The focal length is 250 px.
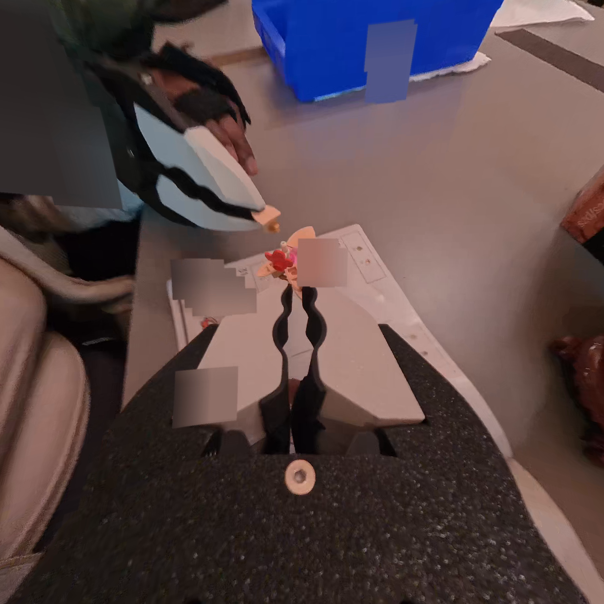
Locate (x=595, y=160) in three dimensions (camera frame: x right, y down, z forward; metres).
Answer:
(0.291, -0.141, 0.252)

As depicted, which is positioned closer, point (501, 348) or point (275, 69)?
point (501, 348)

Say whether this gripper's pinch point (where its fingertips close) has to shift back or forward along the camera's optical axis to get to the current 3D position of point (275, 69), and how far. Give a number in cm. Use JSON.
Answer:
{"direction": "forward", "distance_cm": 27.4}

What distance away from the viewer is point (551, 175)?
0.810ft

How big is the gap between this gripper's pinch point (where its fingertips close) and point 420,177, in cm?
20.8

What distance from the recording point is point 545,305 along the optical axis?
0.184m

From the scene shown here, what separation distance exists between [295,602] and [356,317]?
7.5 centimetres

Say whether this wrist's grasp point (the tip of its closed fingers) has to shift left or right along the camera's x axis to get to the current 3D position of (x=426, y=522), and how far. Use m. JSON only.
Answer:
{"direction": "right", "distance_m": 0.023}

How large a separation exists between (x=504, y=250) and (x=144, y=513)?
0.267 meters

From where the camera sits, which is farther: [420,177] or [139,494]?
[420,177]

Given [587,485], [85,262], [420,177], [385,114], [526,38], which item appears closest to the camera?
[587,485]

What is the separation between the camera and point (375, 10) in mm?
283

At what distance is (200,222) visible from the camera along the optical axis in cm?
17.8

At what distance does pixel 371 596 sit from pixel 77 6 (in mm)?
315

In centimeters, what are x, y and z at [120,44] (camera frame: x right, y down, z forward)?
(-12.9, -18.3, 18.1)

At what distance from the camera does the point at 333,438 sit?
0.149 m

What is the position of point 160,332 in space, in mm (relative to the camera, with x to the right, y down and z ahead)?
(-112, 24, 201)

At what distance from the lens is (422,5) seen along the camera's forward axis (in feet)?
0.957

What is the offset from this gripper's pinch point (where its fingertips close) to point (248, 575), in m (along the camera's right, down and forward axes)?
(-0.007, 0.052, -0.105)

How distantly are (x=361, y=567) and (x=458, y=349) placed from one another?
16.7 cm

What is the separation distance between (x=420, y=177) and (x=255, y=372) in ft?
0.903

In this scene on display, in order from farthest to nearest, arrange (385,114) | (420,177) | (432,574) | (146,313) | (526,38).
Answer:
(526,38)
(385,114)
(420,177)
(146,313)
(432,574)

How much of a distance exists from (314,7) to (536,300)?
356 mm

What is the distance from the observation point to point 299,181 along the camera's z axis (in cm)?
27.5

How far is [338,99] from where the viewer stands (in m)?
0.353

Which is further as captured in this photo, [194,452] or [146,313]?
[146,313]

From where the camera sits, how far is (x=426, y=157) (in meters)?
0.277
